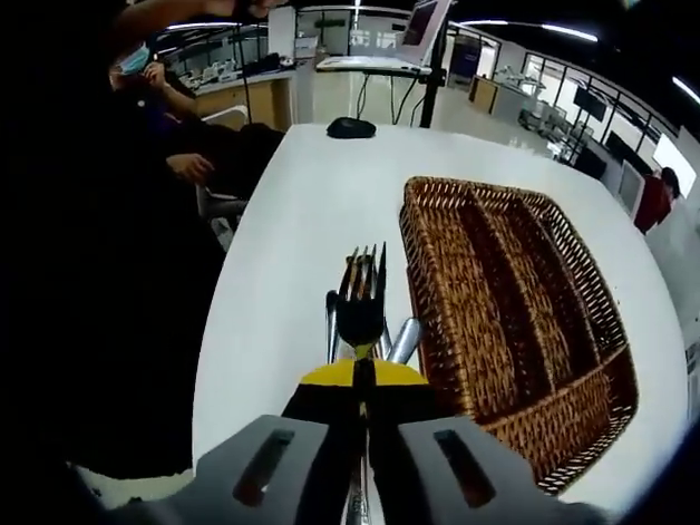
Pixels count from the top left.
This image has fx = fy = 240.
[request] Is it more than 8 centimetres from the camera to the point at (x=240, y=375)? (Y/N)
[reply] Y
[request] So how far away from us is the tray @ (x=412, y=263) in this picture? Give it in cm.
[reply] The camera is 22.6 centimetres from the tray @ (x=412, y=263).
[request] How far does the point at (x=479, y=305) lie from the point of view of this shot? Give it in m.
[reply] Its depth is about 0.205 metres.
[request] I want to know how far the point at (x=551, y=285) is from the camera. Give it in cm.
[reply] 20.0 centimetres from the camera.
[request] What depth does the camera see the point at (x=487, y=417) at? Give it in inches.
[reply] 5.5 inches or so.
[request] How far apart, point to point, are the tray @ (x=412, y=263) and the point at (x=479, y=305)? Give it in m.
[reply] Just about 0.082 metres.
